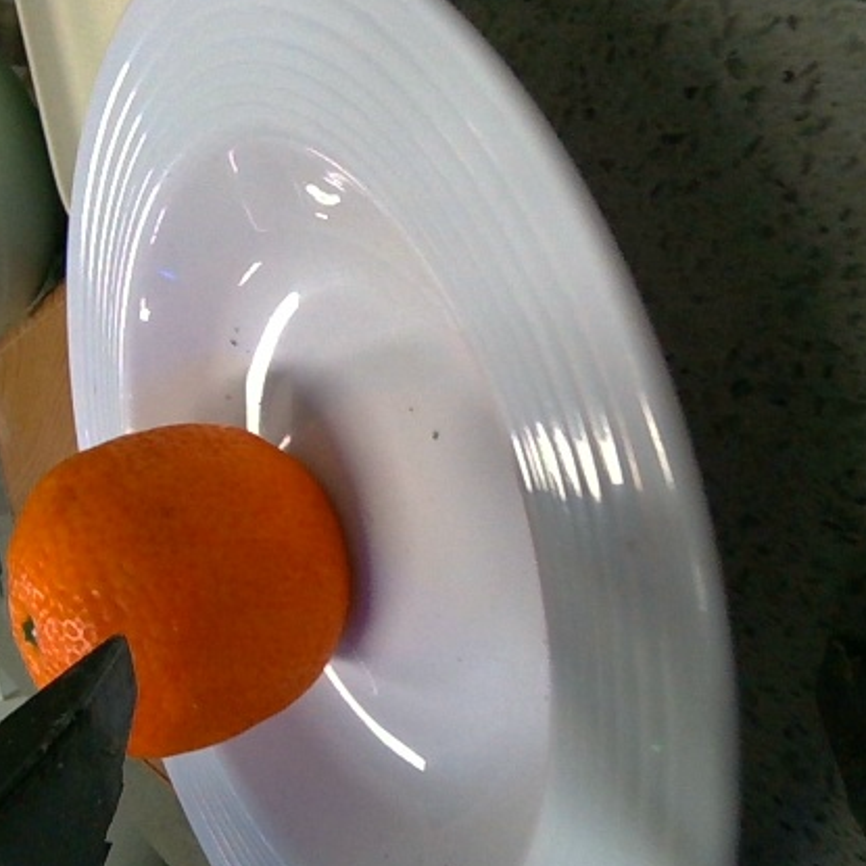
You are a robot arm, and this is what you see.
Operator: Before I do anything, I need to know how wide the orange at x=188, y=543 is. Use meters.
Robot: 0.07 meters
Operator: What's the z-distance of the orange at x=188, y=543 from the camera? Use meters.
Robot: 0.16 meters
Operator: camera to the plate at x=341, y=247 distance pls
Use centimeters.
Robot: 16 centimeters
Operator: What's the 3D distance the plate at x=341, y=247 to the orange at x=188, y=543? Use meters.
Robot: 0.06 meters
